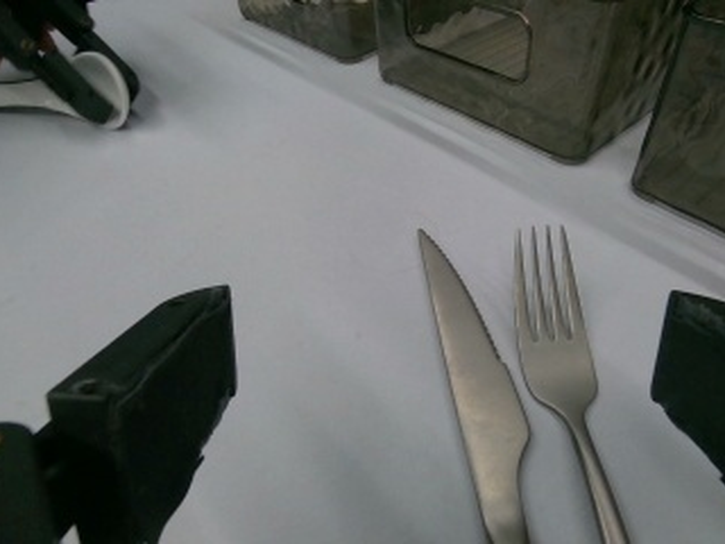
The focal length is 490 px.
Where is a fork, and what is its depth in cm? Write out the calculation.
Pixel: (551, 334)
Edge pixels: (532, 395), (594, 383)
Apparent size = sqrt((594 - 532)^2 + (395 - 383)^2) = 63 px
True size: about 2.1 cm
Depth = focal length * true size / apparent size = 490 * 2.1 / 63 = 16.3 cm
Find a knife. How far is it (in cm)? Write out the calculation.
Pixel: (495, 434)
Edge pixels: (454, 392), (511, 378)
Apparent size = sqrt((511 - 454)^2 + (392 - 378)^2) = 59 px
True size: about 1.9 cm
Depth = focal length * true size / apparent size = 490 * 1.9 / 59 = 15.8 cm
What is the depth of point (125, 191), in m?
0.257
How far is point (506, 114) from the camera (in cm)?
25.1
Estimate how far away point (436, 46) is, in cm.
29.5
